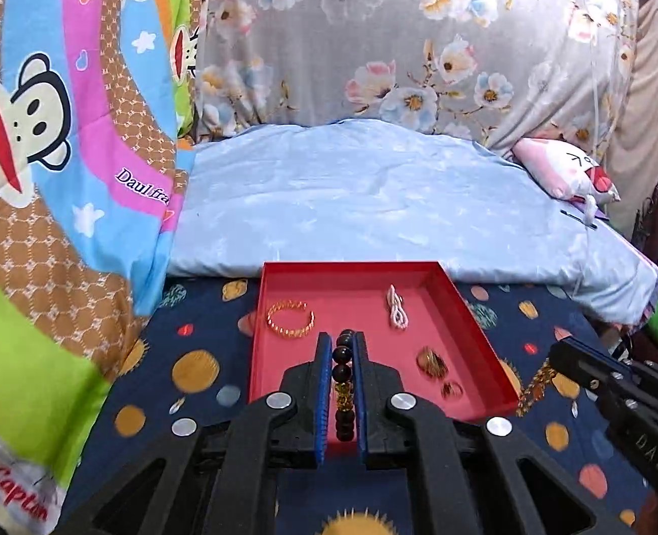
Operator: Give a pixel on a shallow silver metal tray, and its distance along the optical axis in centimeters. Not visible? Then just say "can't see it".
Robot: can't see it
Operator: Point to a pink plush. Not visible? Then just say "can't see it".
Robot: [567, 172]
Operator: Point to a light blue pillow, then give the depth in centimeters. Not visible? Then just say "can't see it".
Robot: [366, 204], 59 centimetres
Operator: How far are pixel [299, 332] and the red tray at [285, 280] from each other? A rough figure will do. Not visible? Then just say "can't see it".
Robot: 8 centimetres
